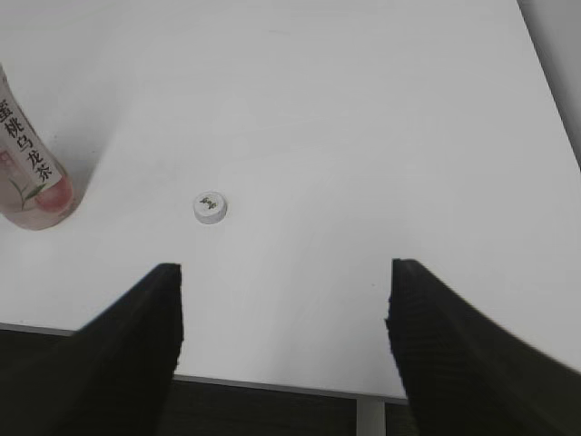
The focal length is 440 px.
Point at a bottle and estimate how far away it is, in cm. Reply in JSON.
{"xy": [37, 194], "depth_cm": 37.6}
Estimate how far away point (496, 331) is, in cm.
8.4
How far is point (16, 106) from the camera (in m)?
0.35
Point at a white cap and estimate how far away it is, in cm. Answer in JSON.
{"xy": [211, 206], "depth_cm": 41.2}
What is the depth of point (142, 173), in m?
0.45
